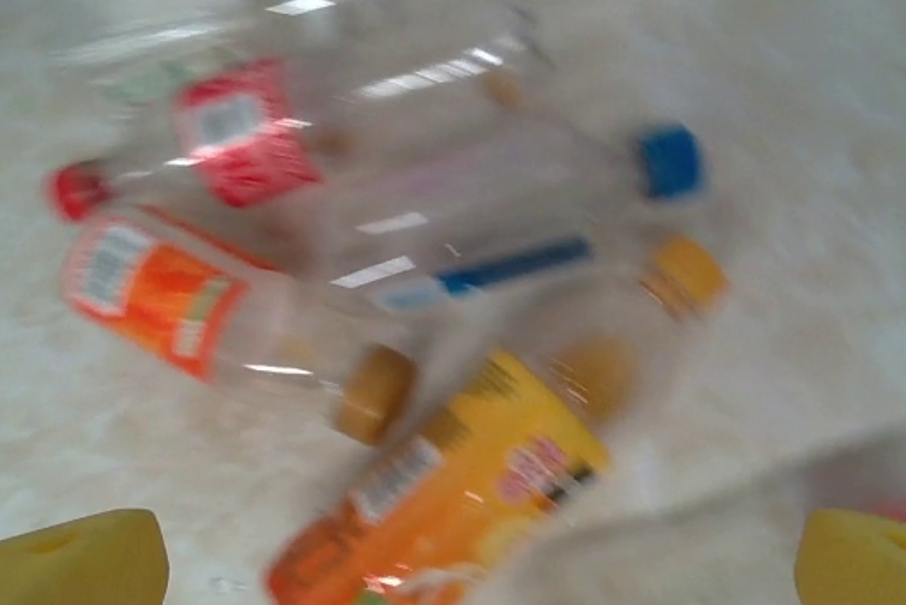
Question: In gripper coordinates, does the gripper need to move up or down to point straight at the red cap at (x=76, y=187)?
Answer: down

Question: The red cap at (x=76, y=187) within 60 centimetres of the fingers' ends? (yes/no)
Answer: Yes

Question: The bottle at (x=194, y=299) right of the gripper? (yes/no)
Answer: No

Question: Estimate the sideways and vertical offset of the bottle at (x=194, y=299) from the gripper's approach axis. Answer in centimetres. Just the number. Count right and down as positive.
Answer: -11.4, 4.9

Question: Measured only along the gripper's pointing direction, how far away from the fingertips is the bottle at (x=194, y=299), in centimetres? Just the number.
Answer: 17.4

